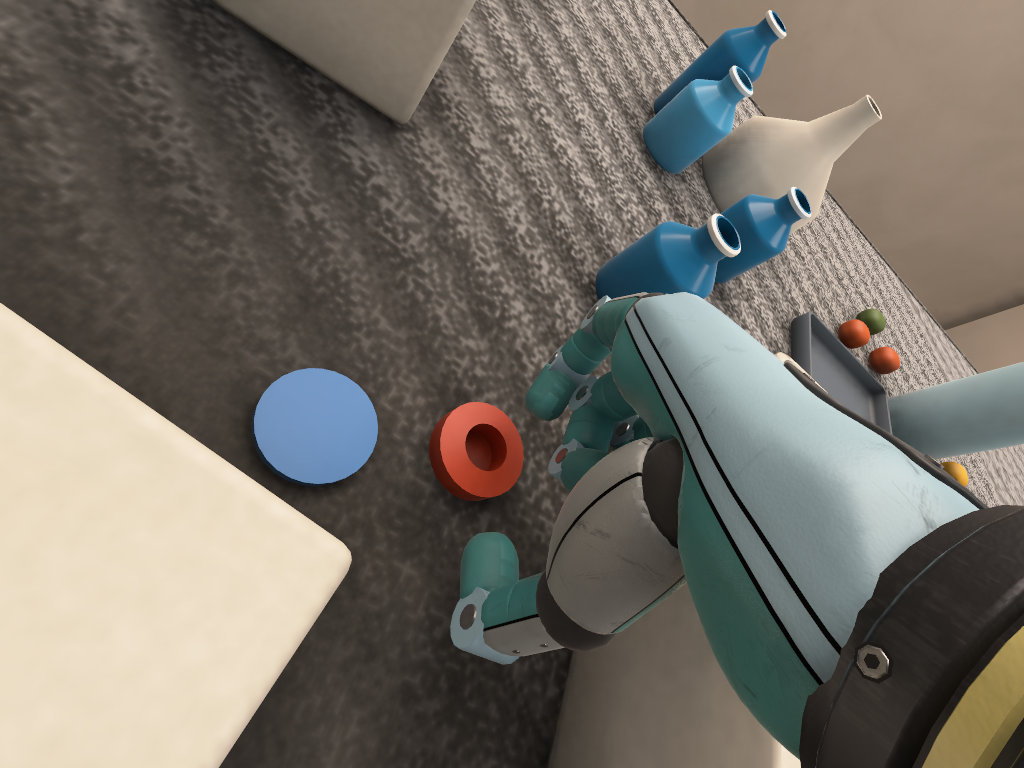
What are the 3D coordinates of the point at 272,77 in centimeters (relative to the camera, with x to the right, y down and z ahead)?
(-10.5, -13.4, 21.9)

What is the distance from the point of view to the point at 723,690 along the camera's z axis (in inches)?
5.88

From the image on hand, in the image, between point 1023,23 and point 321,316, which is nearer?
point 321,316

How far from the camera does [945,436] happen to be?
0.454m

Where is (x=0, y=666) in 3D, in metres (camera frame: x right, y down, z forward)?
(-0.082, 0.045, 0.080)

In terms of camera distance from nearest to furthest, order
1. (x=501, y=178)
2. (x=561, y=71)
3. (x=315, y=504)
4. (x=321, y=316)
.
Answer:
1. (x=315, y=504)
2. (x=321, y=316)
3. (x=501, y=178)
4. (x=561, y=71)

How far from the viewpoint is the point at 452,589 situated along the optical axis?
0.189 meters

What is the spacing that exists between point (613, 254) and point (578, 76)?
0.156 meters

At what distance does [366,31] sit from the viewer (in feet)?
0.698

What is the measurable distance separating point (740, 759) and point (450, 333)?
0.179m

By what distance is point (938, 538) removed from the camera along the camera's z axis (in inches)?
2.44

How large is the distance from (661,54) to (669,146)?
0.168 meters

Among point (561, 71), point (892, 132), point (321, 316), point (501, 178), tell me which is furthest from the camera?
point (892, 132)

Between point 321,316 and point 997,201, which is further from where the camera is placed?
point 997,201

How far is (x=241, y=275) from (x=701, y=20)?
2.015 meters

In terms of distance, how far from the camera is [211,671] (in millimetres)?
95

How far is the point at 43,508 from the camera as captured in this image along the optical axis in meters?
0.089

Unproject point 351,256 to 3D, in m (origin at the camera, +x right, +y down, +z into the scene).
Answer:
(-0.068, -0.054, 0.212)

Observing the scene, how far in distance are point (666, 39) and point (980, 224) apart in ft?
6.999

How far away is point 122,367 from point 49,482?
0.247 feet

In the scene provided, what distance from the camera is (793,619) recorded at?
65 millimetres

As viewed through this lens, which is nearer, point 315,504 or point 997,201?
point 315,504

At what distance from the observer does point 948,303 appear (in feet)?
7.095
